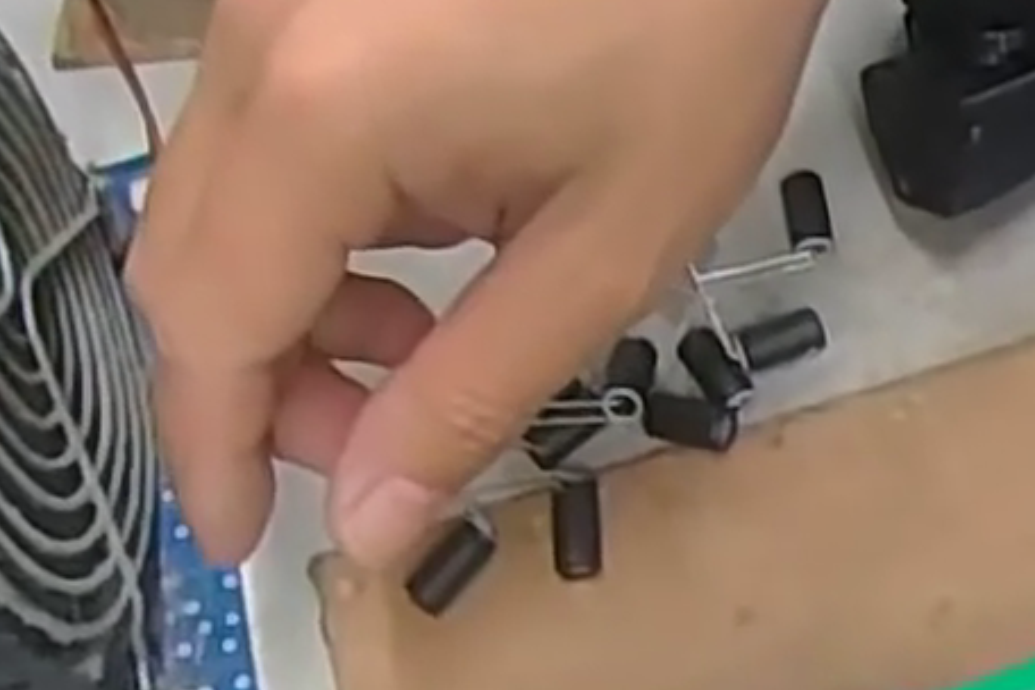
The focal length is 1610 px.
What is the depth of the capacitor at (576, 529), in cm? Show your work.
Edges: (574, 480), (578, 581)
True size ≈ 1.9 cm
Size in pixels = sqrt((578 - 574)^2 + (581 - 480)^2) = 101 px
Depth = focal length * true size / size in pixels = 1610 * 1.9 / 101 = 30.3 cm
